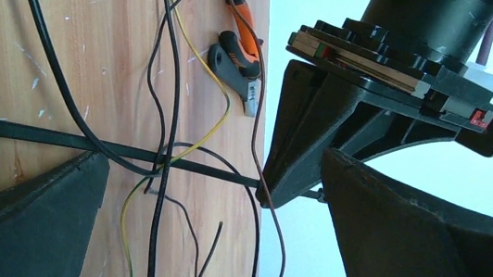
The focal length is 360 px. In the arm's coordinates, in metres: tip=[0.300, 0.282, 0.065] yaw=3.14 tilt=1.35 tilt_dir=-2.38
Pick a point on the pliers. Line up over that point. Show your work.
Pliers: pixel (233, 58)
Where the gripper would land: (101, 147)
Offset right in the image ~ 0.194 m
Offset up in the image ~ 0.042 m
Image right, in the arm's axes = (cos(yaw), sin(yaw)) = (cos(3.14), sin(3.14)) = (-1.000, 0.002)
Image up, in the arm's axes = (-sin(yaw), cos(yaw)) = (-0.002, -1.000)
Move = offset right * image right + offset up * image up = 0.194 * (-1.000, 0.002) + 0.042 * (-0.002, -1.000) = (-0.194, -0.042) m
Target = tip + move = (0.300, 0.282) + (-0.194, -0.042) = (0.106, 0.240) m
Distance to move = sqrt((-0.194)**2 + (-0.042)**2) = 0.198 m
Lined up to begin with (within 0.02 m)? 0.198 >= 0.02, so no
